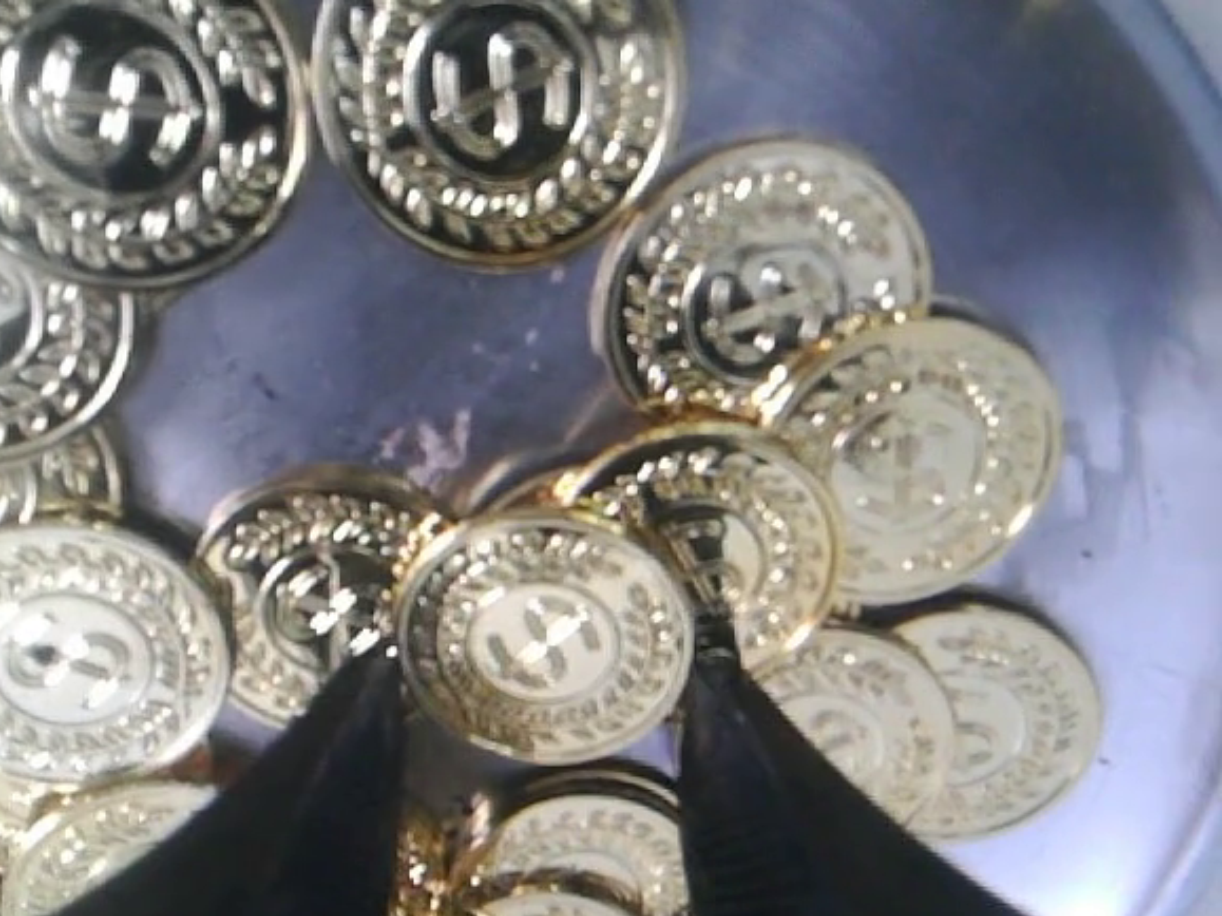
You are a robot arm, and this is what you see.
Query: Do you think the gold coin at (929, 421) is too wide for the gripper fingers if they open to 1.1 centimetres? Answer yes or no.
Result: Yes.
Query: When the gold coin is moved to the coin-like disc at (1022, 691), is the motion up or down in the image?
Result: Down.
Query: Move the gold coin, not the camera: which way, horizontally, gets it centred in the image?
Result: Left.
Query: Picture the camera frozen in place: which way must the coin-like disc move to reach the horizontal centre of the image?
Result: Left.
